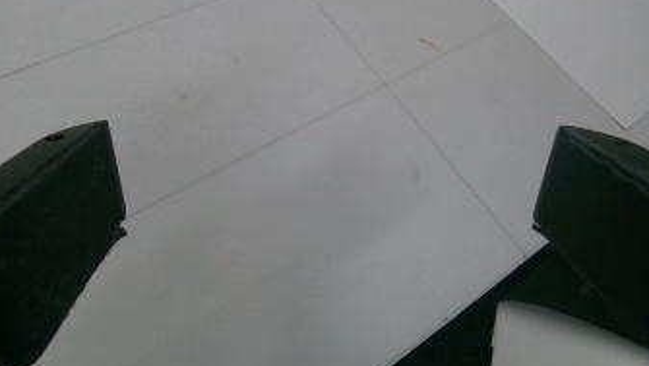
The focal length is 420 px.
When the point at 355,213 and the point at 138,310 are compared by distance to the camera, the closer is the point at 138,310.
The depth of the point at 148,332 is 15.5 centimetres.
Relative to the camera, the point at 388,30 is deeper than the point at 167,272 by 7.3 centimetres.
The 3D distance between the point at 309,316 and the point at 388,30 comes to 16.2 centimetres.
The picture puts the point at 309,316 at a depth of 16.8 centimetres.
